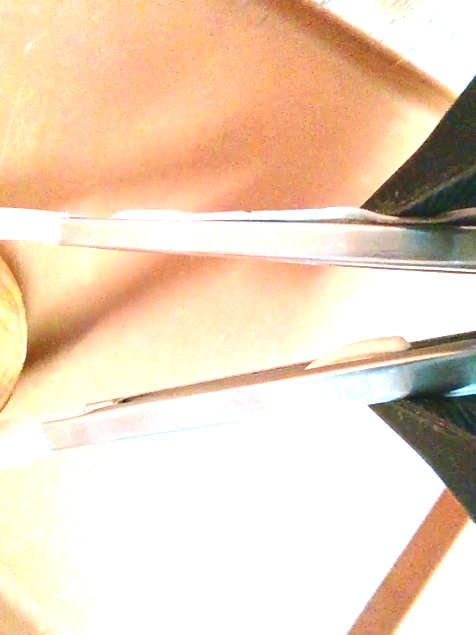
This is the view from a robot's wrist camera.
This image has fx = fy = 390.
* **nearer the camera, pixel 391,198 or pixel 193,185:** Pixel 391,198
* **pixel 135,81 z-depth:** 17 cm
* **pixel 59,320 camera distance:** 16 cm
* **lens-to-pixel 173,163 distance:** 16 cm
